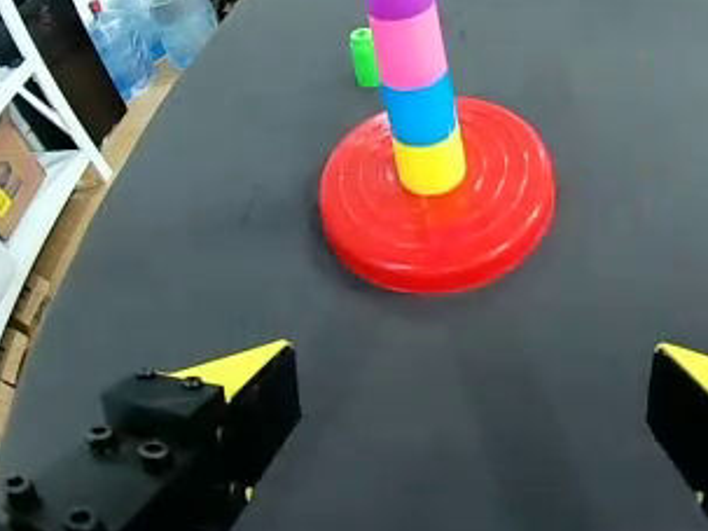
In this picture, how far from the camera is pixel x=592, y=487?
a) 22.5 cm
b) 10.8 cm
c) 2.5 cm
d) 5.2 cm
a

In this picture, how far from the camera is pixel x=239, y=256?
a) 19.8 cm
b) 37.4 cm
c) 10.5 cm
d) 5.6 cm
b

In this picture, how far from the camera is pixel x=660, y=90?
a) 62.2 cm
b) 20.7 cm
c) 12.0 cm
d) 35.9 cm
d

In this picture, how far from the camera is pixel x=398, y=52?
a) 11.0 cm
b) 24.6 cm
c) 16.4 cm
b

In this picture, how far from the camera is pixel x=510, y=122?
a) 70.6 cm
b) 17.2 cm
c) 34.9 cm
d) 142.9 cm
c

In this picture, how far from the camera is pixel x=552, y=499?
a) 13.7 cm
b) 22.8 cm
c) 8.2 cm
b

